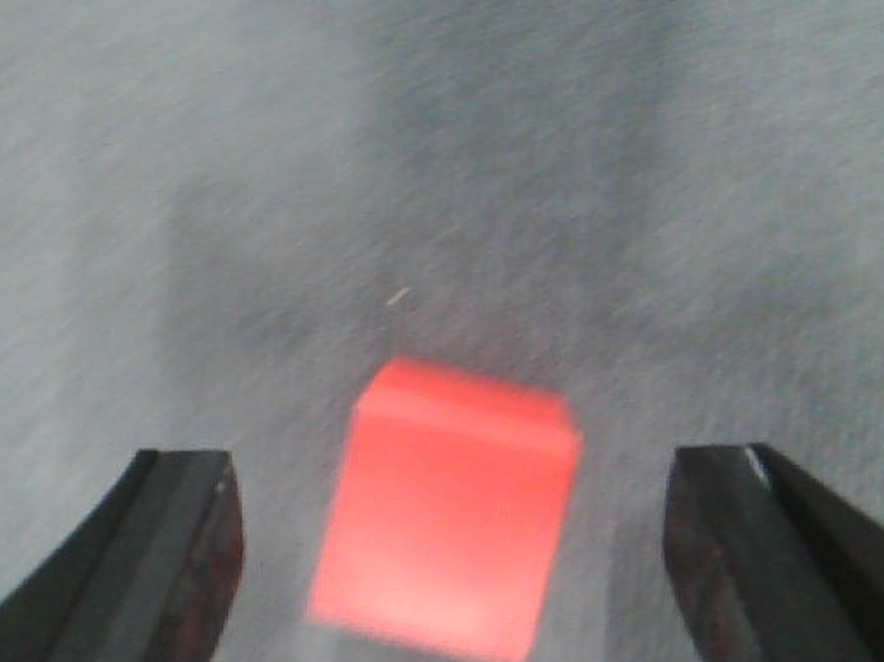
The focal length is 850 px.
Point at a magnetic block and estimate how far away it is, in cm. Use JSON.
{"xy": [460, 462], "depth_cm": 13.5}
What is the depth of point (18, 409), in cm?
17.0
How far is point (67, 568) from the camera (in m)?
0.096
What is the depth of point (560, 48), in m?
0.166
